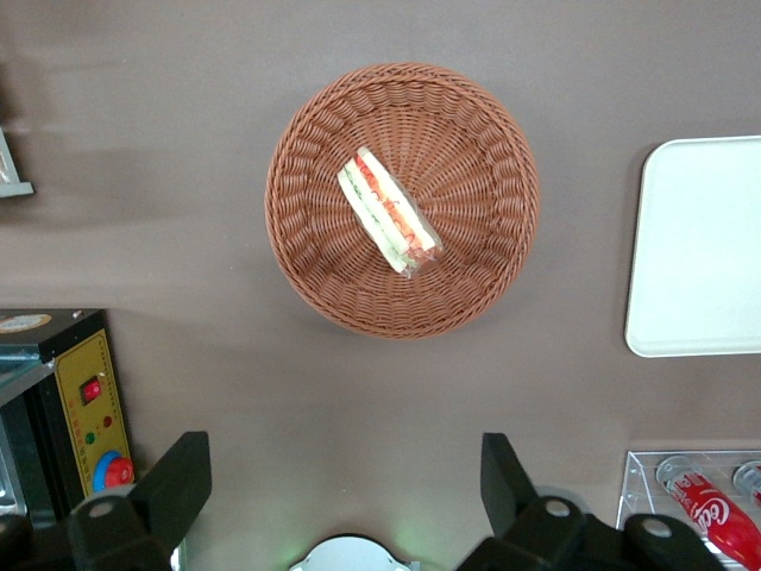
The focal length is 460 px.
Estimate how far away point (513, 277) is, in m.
0.511
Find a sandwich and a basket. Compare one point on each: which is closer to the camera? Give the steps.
Sandwich: pixel (389, 211), depth ≈ 45.7 cm
Basket: pixel (312, 256), depth ≈ 54.5 cm
Comparison: 45.7 < 54.5
Closer: sandwich
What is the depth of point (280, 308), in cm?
58.7
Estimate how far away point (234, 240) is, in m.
0.563
